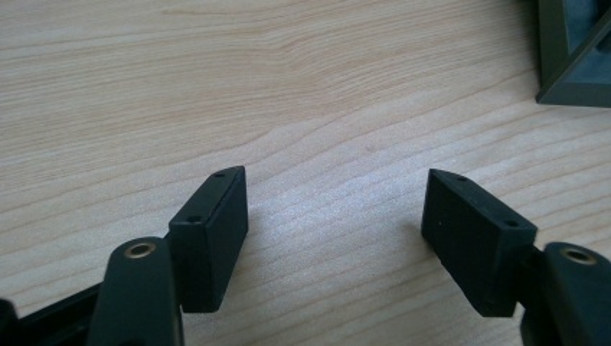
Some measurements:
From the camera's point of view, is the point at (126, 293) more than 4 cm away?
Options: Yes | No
Yes
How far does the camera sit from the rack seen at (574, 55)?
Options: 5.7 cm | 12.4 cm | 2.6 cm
12.4 cm
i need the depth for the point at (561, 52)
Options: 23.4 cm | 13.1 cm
13.1 cm
